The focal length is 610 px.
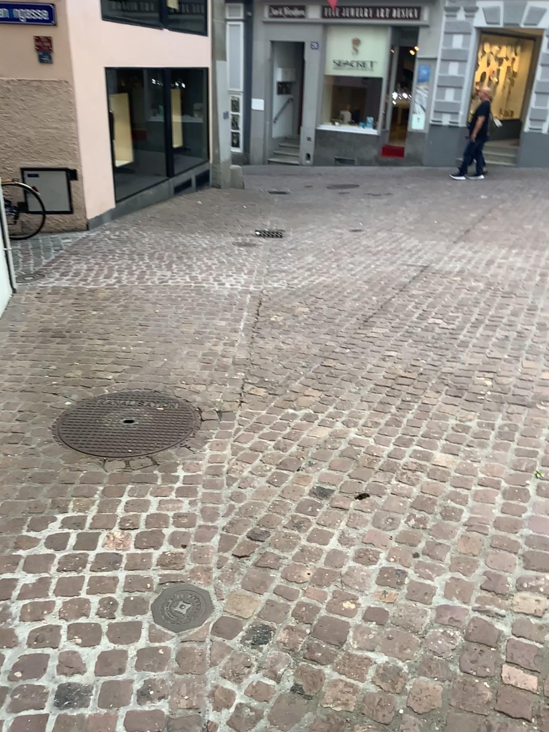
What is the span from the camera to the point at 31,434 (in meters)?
2.97

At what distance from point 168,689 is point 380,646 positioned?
62 cm

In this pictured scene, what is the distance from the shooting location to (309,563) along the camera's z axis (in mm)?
2145

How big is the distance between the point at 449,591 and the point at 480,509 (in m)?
0.50

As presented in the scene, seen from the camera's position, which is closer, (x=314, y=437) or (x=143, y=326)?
(x=314, y=437)

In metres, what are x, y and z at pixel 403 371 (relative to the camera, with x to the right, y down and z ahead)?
(0.79, 0.08, 3.69)

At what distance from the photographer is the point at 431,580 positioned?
202 cm

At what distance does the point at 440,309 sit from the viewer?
4793 mm

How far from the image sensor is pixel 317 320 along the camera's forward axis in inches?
184

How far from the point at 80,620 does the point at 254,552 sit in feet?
2.07

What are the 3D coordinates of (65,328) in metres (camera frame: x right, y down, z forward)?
(-1.51, -0.21, 4.43)

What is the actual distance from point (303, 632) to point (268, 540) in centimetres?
46

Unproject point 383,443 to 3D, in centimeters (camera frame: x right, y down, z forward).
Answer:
(52, 41, 290)

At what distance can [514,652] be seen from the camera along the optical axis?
173 cm

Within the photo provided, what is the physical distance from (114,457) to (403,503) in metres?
1.32

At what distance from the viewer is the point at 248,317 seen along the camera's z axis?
476 cm

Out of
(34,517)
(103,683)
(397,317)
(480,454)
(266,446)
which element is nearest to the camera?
(103,683)

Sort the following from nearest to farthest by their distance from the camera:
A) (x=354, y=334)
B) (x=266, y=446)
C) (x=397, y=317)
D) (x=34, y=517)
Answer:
(x=34, y=517) → (x=266, y=446) → (x=354, y=334) → (x=397, y=317)

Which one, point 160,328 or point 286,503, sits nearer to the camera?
point 286,503

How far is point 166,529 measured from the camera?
7.69 ft

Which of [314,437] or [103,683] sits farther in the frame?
[314,437]

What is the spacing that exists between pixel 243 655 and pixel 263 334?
2820 mm

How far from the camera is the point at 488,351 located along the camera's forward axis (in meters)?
3.93
